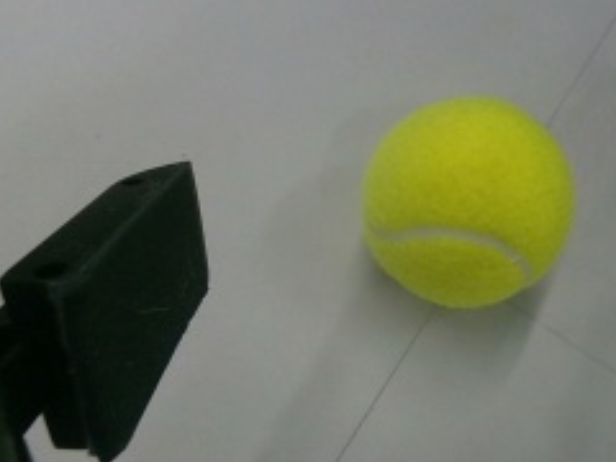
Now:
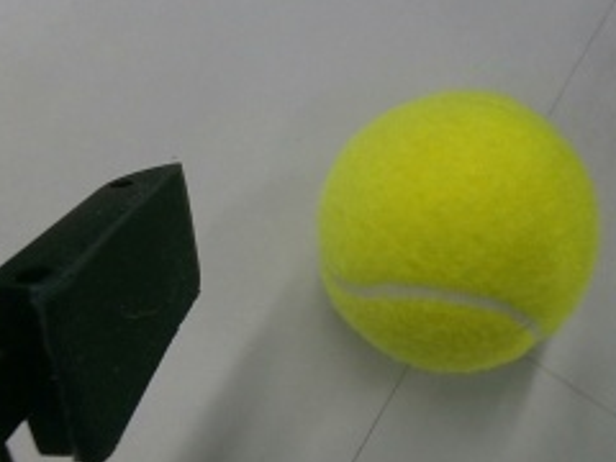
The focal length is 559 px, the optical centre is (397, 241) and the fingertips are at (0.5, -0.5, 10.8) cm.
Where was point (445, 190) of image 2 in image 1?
[456, 158]
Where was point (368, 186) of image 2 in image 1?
[400, 159]
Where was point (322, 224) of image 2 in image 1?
[365, 193]
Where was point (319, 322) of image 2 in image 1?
[361, 276]
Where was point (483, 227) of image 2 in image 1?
[483, 184]
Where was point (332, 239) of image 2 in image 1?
[373, 201]
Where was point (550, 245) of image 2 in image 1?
[533, 199]
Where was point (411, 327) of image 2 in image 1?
[432, 260]
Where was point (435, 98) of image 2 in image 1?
[450, 99]
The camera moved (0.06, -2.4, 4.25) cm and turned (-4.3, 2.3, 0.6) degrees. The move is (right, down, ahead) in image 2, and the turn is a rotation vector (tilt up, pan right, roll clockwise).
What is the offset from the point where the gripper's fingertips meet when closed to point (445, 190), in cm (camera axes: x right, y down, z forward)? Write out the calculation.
Same point in image 1: (456, 158)
Lens distortion: small
Corrected for the turn = (456, 158) rotated by (4.3, -2.3, -0.6) degrees = (433, 114)
Disparity in y = 114 − 190 = -76 px
Pixels from centre = 114 − 241 = -127 px
Depth = (focal length × move down − pixels from centre × move ahead) ÷ disparity = (559 × (-2.4) − (-127) × 4.25) ÷ (-76) = (-1341.6 − (-539.75)) ÷ (-76) = -801.85 ÷ (-76) = 10.6 cm
Right of the camera = (x − centre x) × depth ÷ focal length = (445 − 397) × 10.6 ÷ 559 = 0.9 cm
Down from the camera = (y − centre y) × depth ÷ focal length = (190 − 241) × 10.6 ÷ 559 = -1.0 cm
Offset = (right, down, depth) − fingertips = (0.9, -1.0, 10.6) − (0.5, -0.5, 10.8) = (0.4, -0.5, -0.2) cm
Between the fingers? yes
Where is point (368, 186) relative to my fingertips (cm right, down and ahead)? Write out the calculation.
Same point in image 1: (400, 159)
Lens distortion: small
Corrected for the turn = (400, 159) rotated by (4.3, -2.3, -0.6) degrees = (376, 116)
Disparity in y = 116 − 186 = -70 px
Pixels from centre = 116 − 241 = -125 px
Depth = (focal length × move down − pixels from centre × move ahead) ÷ disparity = (559 × (-2.4) − (-125) × 4.25) ÷ (-70) = (-1341.6 − (-531.25)) ÷ (-70) = -810.35 ÷ (-70) = 11.6 cm
Right of the camera = (x − centre x) × depth ÷ focal length = (368 − 397) × 11.6 ÷ 559 = -0.6 cm
Down from the camera = (y − centre y) × depth ÷ focal length = (186 − 241) × 11.6 ÷ 559 = -1.1 cm
Offset = (right, down, depth) − fingertips = (-0.6, -1.1, 11.6) − (0.5, -0.5, 10.8) = (-1.1, -0.6, 0.8) cm
Between the fingers? maybe
